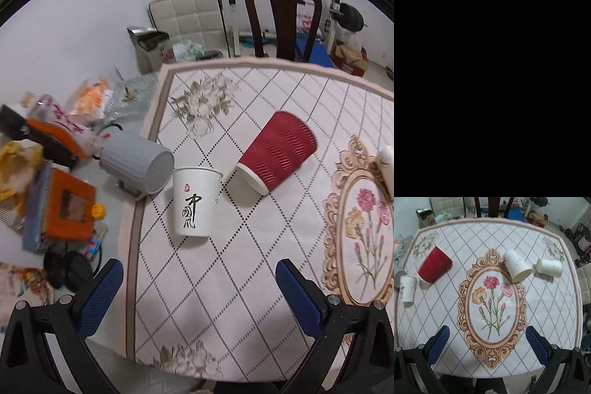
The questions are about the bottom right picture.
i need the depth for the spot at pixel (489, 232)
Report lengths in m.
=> about 0.347m
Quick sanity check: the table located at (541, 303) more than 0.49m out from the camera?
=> no
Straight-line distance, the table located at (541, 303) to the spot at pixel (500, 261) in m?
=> about 0.206m
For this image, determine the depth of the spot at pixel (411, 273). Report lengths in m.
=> about 0.279m
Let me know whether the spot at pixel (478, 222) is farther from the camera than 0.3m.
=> yes
